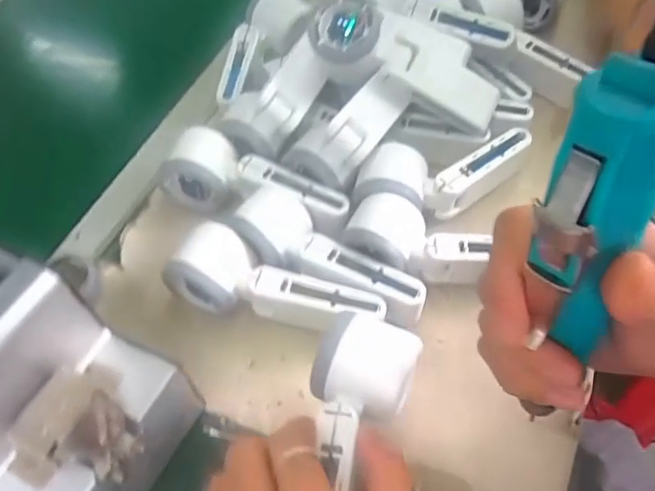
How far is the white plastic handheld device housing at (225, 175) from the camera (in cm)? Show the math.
Opposite edges: (181, 134), (344, 215)
True span ≈ 15.5 cm
Apparent span = √((344 - 181)² + (215 - 134)²) = 182 px
Focal length ≈ 560 px
Distance = focal length × true span / apparent span = 560 × 15.5 / 182 = 47.7 cm
